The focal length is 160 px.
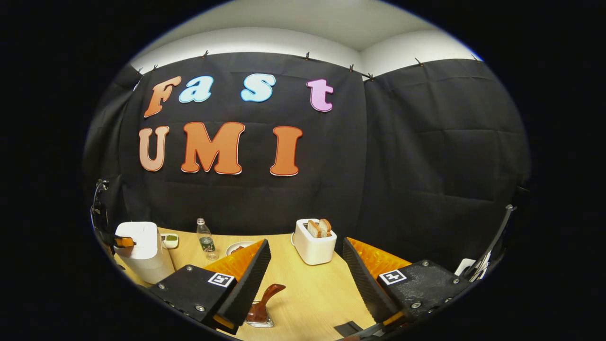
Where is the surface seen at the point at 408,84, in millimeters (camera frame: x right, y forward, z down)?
(673, 641, -667)

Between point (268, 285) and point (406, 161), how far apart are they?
928mm

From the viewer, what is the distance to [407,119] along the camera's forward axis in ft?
2.285

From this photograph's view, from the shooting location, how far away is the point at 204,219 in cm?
71.2

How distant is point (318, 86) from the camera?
0.819 m

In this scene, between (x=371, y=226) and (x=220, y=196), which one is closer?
(x=220, y=196)

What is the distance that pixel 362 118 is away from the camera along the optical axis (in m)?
0.939

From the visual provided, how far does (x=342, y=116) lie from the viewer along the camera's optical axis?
902 mm

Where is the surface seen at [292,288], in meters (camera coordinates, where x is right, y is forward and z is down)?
(-0.043, 0.379, 0.441)

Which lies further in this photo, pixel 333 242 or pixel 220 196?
pixel 220 196

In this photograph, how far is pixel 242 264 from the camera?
0.093 m

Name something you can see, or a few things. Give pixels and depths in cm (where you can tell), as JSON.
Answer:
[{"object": "white toaster", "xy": [314, 241], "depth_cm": 49.8}, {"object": "clear chopstick holder", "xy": [268, 324]}, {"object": "wooden spoon", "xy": [266, 297]}, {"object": "small dish", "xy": [169, 241]}, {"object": "cooker", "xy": [142, 251]}]

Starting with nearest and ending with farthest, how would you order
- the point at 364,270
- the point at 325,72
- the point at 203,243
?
the point at 364,270, the point at 203,243, the point at 325,72

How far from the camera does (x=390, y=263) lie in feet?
0.271

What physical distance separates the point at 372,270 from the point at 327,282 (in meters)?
0.493

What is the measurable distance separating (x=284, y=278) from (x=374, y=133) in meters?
1.038

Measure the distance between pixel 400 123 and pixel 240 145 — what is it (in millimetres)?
929

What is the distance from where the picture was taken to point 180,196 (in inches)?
25.42
